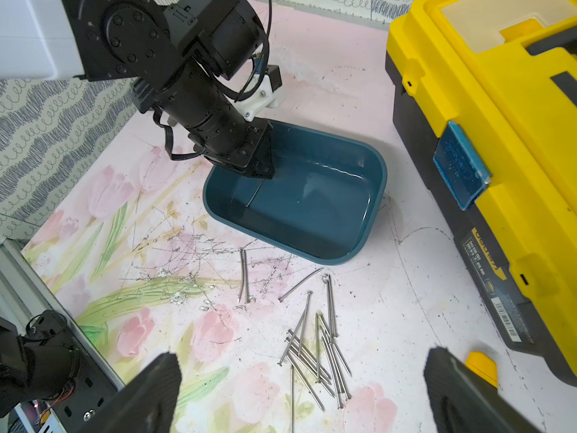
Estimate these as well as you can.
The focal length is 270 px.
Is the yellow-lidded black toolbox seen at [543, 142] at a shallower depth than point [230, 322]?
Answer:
Yes.
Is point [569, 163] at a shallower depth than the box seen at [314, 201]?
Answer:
Yes.
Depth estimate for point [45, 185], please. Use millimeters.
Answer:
574 millimeters.
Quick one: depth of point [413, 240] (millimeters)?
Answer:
362 millimeters.
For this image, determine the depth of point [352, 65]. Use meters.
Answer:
0.493 meters.
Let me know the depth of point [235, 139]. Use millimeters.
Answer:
326 millimeters.
